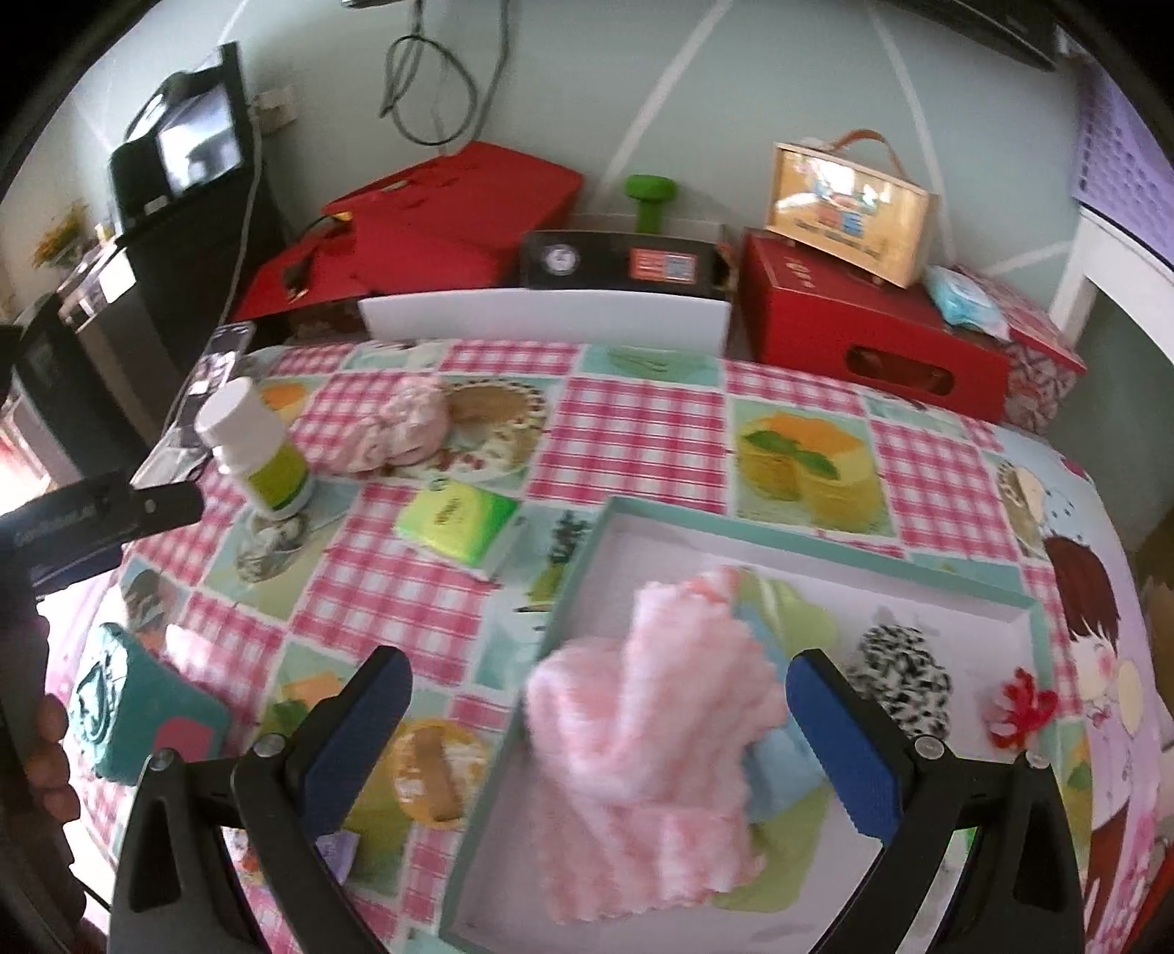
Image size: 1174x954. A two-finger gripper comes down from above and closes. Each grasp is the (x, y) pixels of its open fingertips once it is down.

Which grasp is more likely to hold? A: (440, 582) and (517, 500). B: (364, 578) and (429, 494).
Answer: A

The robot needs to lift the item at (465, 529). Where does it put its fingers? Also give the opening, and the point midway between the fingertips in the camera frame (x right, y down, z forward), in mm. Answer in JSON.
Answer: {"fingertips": [[445, 595], [479, 480]], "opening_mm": 82, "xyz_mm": [-78, 9, 256]}

